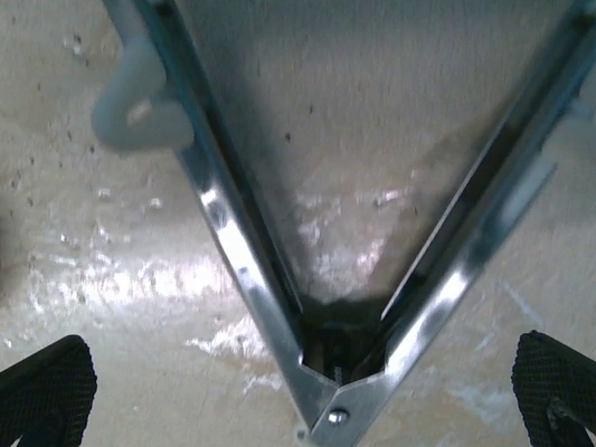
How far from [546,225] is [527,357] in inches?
1.45

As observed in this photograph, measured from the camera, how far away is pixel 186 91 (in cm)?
8.2

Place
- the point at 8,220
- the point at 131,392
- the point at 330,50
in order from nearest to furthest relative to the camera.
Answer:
the point at 330,50, the point at 8,220, the point at 131,392

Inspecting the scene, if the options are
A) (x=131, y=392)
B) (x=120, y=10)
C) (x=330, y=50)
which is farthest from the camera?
(x=131, y=392)

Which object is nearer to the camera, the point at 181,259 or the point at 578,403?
the point at 578,403

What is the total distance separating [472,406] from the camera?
5.67 inches

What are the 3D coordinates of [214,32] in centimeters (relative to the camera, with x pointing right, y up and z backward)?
(-1.9, 4.2, -9.5)

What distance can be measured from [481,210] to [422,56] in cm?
3.6

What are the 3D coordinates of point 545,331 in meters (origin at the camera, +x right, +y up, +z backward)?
(0.072, -0.031, -0.129)

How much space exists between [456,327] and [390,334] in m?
0.030

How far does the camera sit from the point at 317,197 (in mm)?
112

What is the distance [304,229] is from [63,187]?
2.54 inches

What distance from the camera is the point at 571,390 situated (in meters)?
0.080

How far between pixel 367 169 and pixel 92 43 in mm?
70

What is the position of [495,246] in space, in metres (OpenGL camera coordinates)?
(0.042, -0.005, -0.094)

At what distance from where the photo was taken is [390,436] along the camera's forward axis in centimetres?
15.2

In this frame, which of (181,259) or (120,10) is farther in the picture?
(181,259)

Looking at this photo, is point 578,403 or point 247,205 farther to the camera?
point 247,205

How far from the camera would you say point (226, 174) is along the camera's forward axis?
9.1cm

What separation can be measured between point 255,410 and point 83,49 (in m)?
0.120

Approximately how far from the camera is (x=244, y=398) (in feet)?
0.481

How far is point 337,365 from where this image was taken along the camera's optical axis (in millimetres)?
123

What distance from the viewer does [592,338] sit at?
12.9 cm
